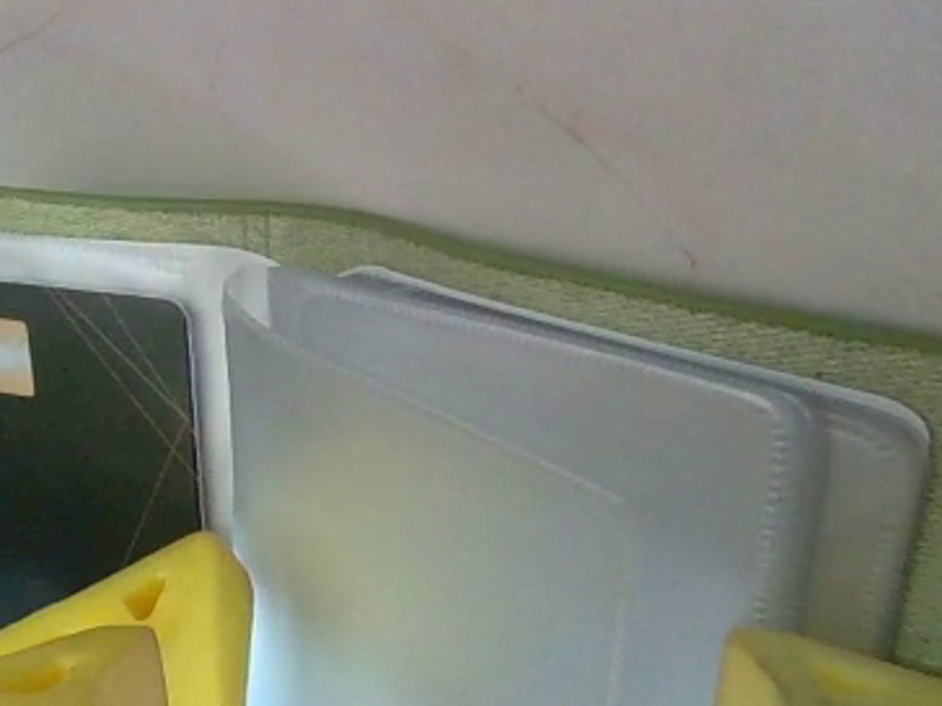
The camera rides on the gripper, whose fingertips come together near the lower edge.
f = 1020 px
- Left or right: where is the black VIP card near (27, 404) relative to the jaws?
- left
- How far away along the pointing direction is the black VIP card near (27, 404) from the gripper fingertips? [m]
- 0.053 m
